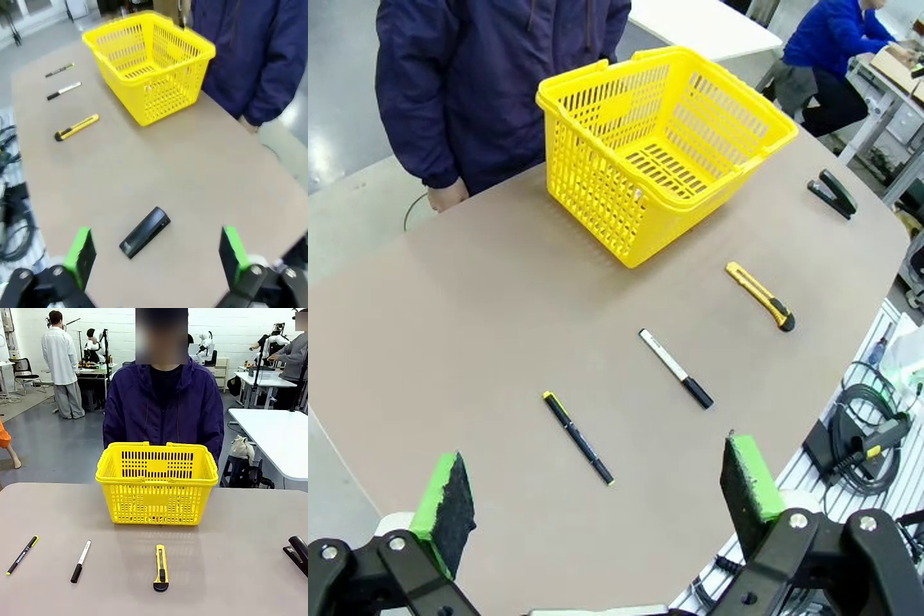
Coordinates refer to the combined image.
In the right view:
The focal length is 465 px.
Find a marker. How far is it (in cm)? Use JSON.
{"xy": [678, 367], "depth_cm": 59.8}
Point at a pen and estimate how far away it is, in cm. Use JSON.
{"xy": [579, 438], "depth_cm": 52.7}
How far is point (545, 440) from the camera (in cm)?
52.7
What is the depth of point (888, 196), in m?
1.874
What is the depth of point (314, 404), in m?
0.492
